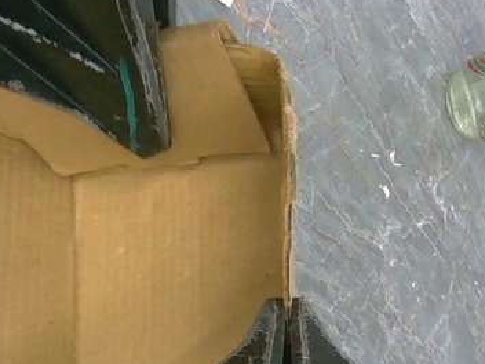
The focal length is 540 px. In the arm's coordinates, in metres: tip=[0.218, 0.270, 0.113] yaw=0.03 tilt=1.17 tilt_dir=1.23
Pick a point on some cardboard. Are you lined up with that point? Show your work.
Cardboard: at (18, 284)
Going straight down, the gripper lands at: (208, 317)
Error right in the picture ≈ -0.050 m
Error up in the picture ≈ 0.011 m
Picture right, in the arm's axes = (cos(yaw), sin(yaw)) = (cos(0.03), sin(0.03)) = (1.000, 0.030)
Picture up, in the arm's axes = (-sin(yaw), cos(yaw)) = (-0.030, 1.000)
Move = error right × picture right + error up × picture up = -0.050 × (1.000, 0.030) + 0.011 × (-0.030, 1.000) = (-0.050, 0.009) m
Goal = tip + move = (0.218, 0.270) + (-0.050, 0.009) = (0.168, 0.279) m
Length of the move = √((-0.050)² + 0.009²) = 0.051 m
Lined up (within 0.02 m)? 0.051 ≥ 0.02, so no
